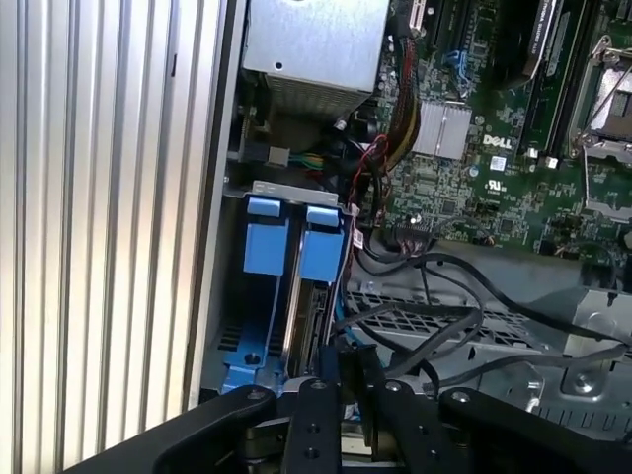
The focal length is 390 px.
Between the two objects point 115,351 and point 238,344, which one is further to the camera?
point 115,351

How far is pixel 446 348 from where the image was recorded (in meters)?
0.289

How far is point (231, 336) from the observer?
11.25 inches

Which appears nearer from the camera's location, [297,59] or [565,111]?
[297,59]

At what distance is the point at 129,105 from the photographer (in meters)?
0.333

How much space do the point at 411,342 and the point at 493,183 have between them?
0.549 feet

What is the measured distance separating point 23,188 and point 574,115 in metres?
0.485

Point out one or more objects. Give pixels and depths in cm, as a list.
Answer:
- disk [314,318]: 22.2 cm

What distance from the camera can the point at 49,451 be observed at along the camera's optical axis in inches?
14.99

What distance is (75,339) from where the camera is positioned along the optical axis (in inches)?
14.31

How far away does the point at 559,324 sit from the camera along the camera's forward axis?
0.975ft

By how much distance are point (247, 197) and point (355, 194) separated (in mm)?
114

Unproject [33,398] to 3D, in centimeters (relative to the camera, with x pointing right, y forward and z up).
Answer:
(-26.9, 36.9, -14.9)

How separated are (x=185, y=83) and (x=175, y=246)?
144mm

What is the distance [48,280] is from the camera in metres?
0.352

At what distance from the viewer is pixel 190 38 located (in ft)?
1.080

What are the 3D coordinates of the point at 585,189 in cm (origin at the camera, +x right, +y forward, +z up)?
(22.7, 32.5, 4.5)

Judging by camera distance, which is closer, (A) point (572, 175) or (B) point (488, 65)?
(B) point (488, 65)
